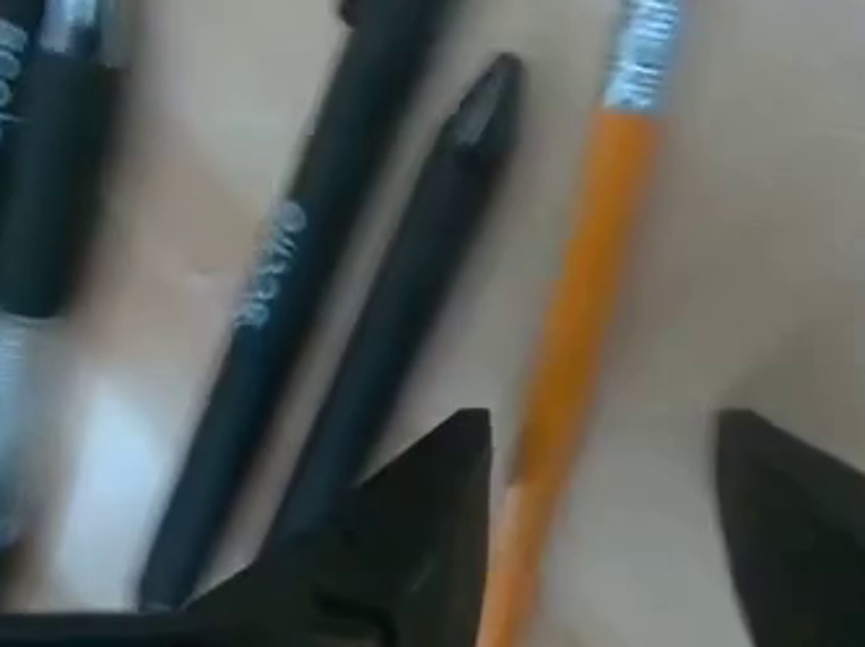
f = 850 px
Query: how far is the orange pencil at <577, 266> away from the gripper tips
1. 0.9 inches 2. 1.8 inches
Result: 1
